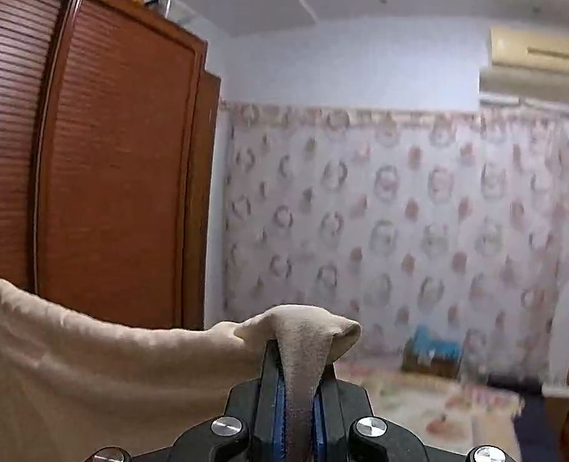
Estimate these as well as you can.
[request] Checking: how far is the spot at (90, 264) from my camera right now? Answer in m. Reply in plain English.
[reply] Roughly 1.16 m from the viewpoint.
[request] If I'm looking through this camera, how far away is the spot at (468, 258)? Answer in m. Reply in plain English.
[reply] 2.05 m from the camera.
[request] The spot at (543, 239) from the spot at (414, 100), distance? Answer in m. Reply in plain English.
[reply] The distance is about 1.13 m.
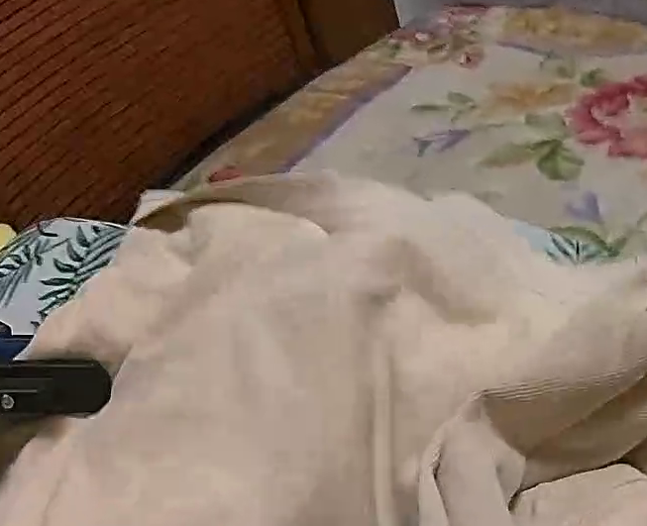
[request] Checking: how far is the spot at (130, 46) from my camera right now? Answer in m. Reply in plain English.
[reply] Roughly 0.99 m from the viewpoint.
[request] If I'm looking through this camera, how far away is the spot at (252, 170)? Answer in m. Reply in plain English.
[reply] 0.95 m from the camera.
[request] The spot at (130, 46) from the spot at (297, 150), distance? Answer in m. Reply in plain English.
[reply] The distance is about 0.36 m.
